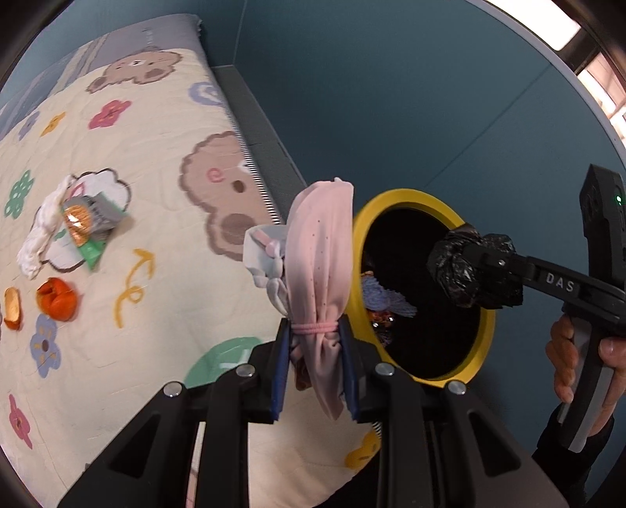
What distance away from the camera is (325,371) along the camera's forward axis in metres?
0.100

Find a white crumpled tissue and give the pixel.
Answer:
(39, 237)

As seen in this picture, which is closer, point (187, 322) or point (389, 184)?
point (187, 322)

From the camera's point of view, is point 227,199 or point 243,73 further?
point 243,73

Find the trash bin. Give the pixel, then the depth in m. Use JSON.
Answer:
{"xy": [483, 353], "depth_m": 0.263}

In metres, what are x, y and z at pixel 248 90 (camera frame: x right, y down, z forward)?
(-0.364, -0.998, 1.063)

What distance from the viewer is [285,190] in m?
0.904

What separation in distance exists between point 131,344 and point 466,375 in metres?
0.389

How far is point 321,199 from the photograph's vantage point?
11.7 centimetres

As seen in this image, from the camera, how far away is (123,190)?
0.711 ft

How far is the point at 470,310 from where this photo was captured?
1.085 feet

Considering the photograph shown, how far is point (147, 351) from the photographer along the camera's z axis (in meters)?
0.180

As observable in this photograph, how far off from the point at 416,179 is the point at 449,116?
0.172 metres

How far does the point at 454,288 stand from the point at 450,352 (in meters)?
0.203

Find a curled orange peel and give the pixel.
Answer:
[57,298]

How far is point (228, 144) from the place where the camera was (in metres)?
0.281

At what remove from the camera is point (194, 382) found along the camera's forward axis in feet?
0.602

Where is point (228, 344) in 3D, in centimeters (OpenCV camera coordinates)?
(-7.7, 7.2, 20.3)

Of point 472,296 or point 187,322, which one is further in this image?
point 187,322

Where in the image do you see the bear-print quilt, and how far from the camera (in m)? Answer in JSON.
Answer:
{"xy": [164, 242], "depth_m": 0.217}
